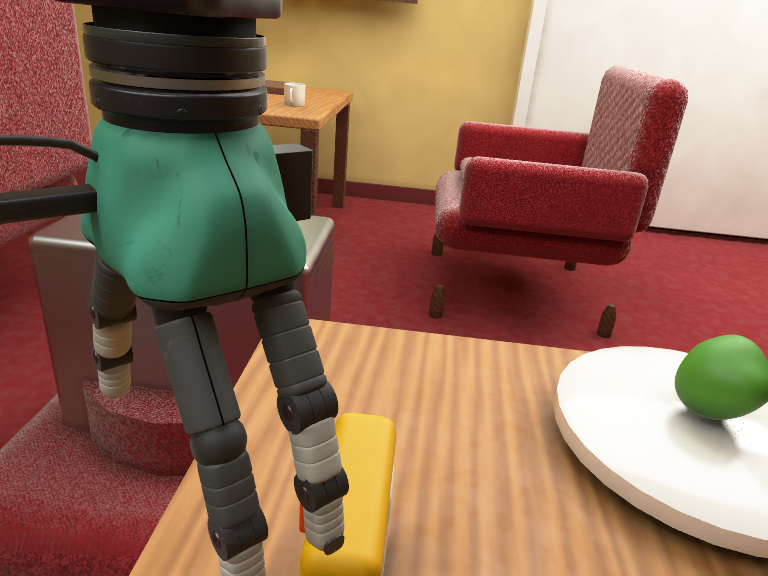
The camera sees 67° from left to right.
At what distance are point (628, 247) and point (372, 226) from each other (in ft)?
5.043

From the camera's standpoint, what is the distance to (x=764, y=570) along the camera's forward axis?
0.502 meters

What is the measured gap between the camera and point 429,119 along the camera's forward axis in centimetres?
363.9

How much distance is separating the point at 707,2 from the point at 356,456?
3.652 metres

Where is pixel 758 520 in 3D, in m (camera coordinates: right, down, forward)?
(0.323, 0.201, 0.497)

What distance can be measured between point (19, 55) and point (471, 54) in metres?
2.465

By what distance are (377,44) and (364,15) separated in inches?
6.93

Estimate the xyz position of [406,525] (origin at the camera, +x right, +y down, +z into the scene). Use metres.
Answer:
(0.020, 0.212, 0.514)

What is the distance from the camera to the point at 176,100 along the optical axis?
180mm

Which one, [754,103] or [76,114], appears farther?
[754,103]

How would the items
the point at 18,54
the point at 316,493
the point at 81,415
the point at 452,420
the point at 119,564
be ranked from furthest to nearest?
the point at 18,54, the point at 81,415, the point at 119,564, the point at 452,420, the point at 316,493

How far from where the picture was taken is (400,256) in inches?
117.43

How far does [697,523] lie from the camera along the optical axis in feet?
1.655

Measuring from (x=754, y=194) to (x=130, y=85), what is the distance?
13.525 feet

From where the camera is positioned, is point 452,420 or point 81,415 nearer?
point 452,420

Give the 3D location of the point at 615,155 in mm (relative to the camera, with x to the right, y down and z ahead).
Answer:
(918, -525, 2285)

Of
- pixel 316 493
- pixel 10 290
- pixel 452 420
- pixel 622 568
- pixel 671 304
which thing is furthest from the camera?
pixel 671 304

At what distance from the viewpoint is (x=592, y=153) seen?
8.541ft

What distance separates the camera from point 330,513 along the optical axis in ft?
0.751

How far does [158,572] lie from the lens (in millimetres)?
452

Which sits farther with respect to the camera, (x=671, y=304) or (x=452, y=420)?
(x=671, y=304)

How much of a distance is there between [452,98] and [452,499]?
10.973 feet

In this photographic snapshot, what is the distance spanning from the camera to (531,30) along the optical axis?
322.1cm
